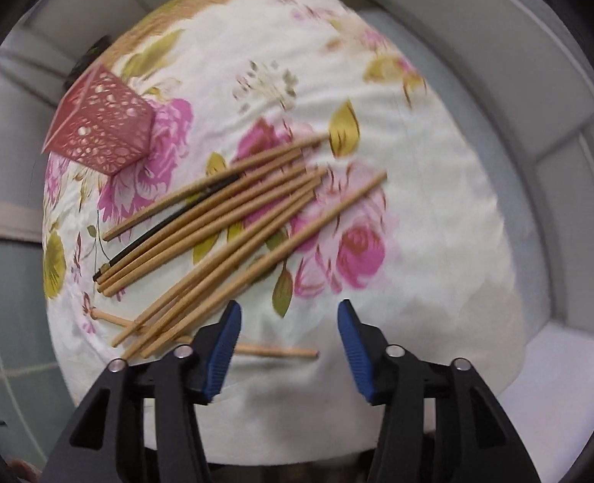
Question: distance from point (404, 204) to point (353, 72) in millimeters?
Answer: 132

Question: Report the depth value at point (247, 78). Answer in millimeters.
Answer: 192

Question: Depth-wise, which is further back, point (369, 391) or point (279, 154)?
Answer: point (279, 154)

